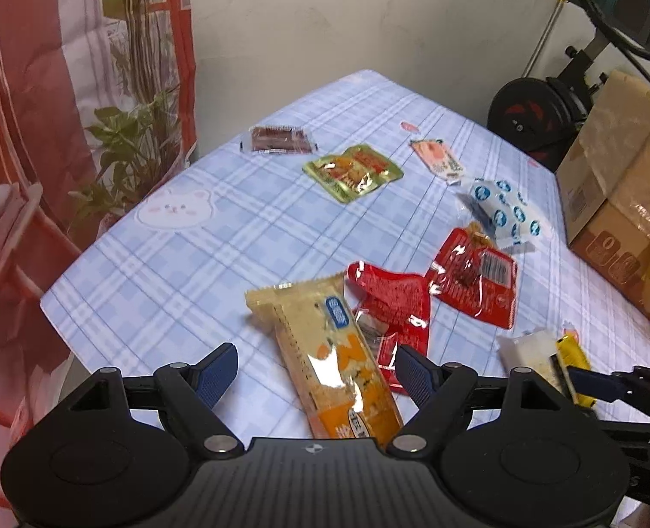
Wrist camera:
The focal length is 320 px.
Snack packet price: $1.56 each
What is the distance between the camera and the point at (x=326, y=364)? The point at (x=326, y=364) lies at roughly 15.0 cm from the camera.
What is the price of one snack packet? $1.56
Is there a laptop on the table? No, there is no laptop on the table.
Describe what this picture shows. Several packaged snacks are scattered over a table with a checked cover, with a black gripper in the foreground and a box off to the right.
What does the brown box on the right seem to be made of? It seems to be made of cardboard.
